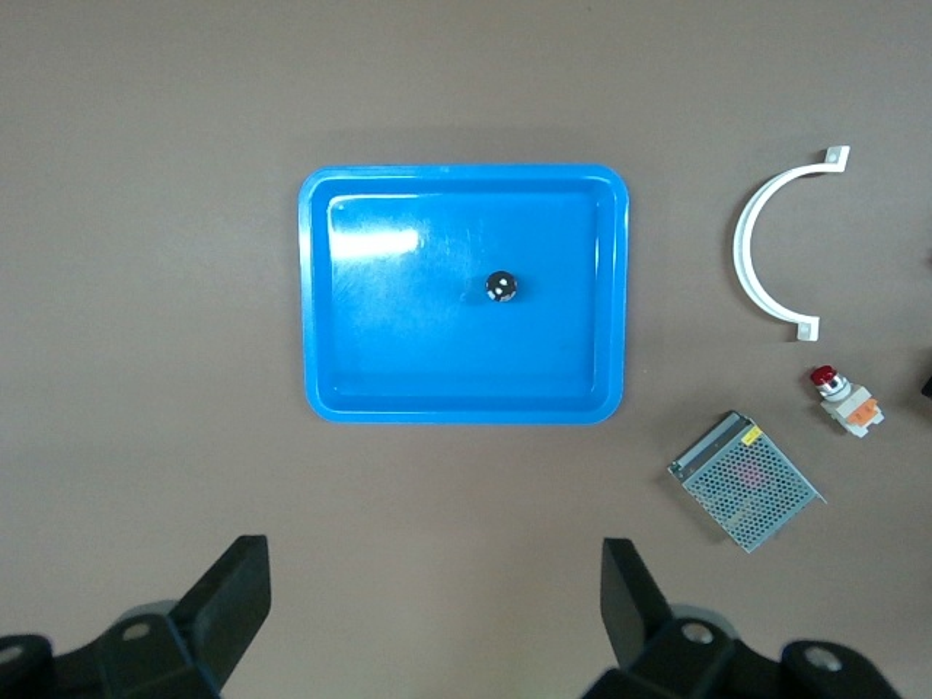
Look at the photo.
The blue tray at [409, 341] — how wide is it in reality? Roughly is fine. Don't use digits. thirty-three centimetres
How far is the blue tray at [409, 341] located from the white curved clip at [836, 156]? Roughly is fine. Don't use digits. forty-eight centimetres
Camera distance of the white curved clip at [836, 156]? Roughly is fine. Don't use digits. fifty-eight centimetres
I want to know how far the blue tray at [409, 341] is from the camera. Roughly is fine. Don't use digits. sixty-two centimetres
